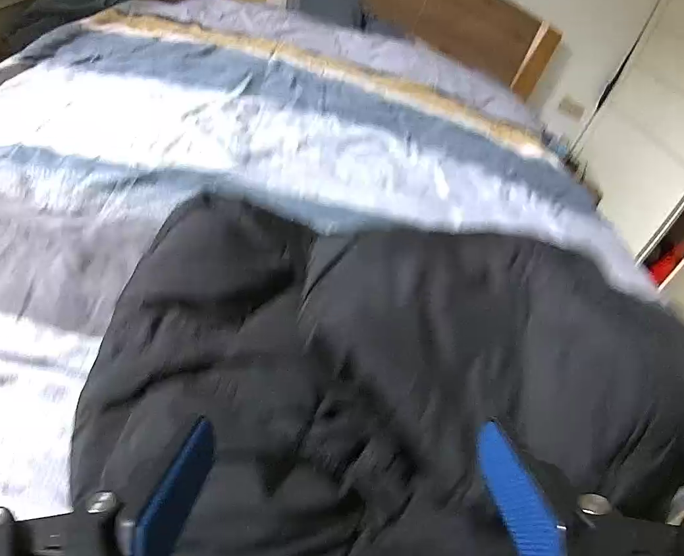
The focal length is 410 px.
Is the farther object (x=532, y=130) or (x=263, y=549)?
(x=532, y=130)

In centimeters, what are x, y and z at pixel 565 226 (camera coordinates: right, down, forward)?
(51.1, -12.7, 83.1)

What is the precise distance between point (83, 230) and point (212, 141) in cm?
25.2

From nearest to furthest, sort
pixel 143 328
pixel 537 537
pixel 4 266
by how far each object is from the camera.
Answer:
pixel 537 537
pixel 143 328
pixel 4 266

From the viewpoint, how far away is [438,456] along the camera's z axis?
0.191 m

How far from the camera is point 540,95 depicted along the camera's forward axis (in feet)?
5.631

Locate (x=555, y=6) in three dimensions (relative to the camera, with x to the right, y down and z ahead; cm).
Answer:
(97.2, -128.1, 137.8)

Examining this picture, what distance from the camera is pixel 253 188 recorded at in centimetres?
47.9

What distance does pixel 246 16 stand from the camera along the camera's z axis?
1.107m

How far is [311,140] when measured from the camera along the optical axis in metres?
0.637

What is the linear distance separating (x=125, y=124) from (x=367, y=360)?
0.508 m

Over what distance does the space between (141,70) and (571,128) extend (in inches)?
81.10

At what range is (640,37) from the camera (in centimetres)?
142.2

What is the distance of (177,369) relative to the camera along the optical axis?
0.195 m

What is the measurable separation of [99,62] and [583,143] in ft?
7.248

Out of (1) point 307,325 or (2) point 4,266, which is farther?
(2) point 4,266

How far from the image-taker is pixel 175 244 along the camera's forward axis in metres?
0.257
